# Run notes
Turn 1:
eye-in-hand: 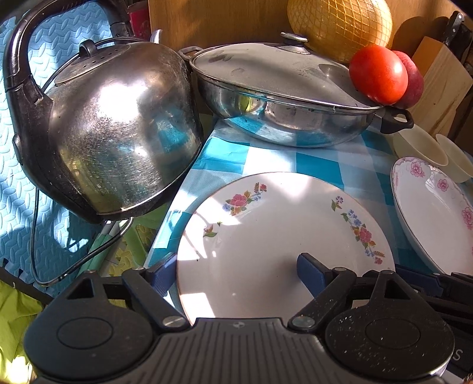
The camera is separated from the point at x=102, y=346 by 4.2 cm.
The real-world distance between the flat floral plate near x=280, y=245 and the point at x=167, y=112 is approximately 17.7 cm.
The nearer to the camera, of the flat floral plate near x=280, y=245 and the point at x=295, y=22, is the flat floral plate near x=280, y=245.
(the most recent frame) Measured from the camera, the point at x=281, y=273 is 15.3 cm away.
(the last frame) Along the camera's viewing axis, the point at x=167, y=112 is 21.3 cm out.
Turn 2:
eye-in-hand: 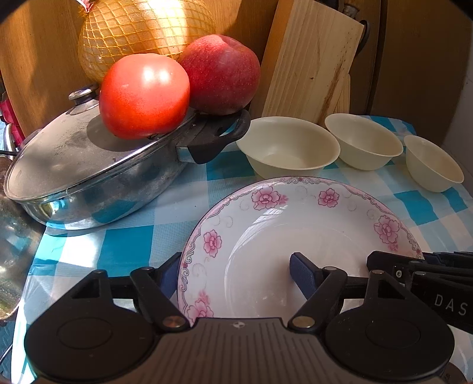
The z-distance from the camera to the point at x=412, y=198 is 21.7 cm.
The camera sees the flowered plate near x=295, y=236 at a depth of 17.2 cm.
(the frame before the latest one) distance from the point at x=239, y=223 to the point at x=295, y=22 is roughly 27.2 cm
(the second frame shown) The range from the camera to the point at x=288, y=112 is 28.5 cm.
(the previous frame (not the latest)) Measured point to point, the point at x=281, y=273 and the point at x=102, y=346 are 13.1 cm apart.
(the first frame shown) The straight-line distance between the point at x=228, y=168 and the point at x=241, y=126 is 5.3 cm.
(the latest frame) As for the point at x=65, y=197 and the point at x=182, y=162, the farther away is the point at x=182, y=162.
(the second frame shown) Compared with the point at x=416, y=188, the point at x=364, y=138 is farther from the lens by 4.8 cm.
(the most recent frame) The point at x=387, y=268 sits 12.3 cm from the camera.
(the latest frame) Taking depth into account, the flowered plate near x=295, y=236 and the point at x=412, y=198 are 18.7 cm apart.
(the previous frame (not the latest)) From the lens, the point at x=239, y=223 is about 17.6 cm away.
